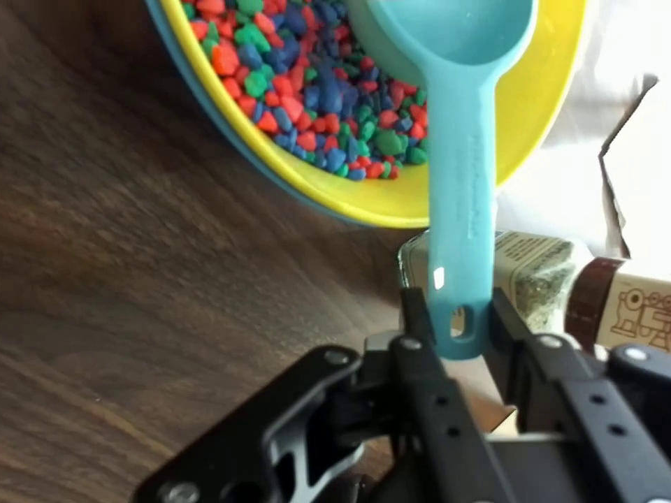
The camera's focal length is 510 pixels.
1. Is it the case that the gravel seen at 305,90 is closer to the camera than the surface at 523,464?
no
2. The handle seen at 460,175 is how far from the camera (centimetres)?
14.6 cm
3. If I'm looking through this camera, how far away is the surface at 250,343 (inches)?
8.8 in
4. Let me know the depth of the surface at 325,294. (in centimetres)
24.4 cm
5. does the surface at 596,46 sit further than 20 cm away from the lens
yes
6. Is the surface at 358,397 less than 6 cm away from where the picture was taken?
no
